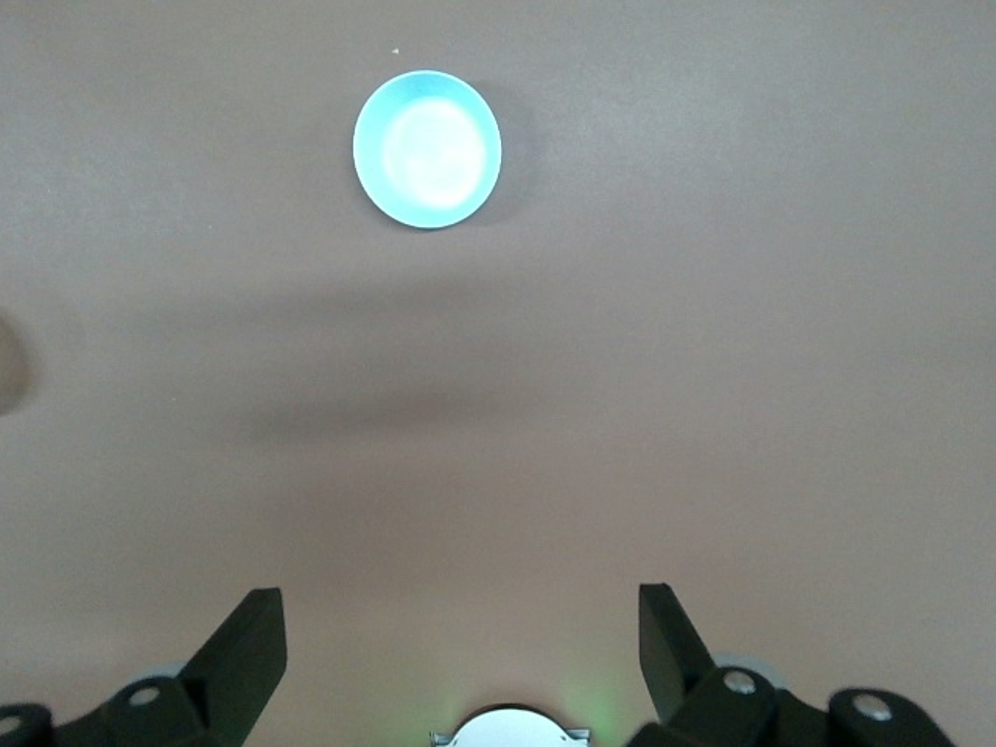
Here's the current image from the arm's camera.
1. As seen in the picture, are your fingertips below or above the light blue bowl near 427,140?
below
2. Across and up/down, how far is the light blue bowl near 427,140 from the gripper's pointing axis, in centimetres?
left: 5.0 centimetres and up: 22.0 centimetres
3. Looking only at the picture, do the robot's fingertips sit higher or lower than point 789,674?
higher
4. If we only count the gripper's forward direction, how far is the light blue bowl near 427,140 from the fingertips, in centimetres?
38.3 centimetres
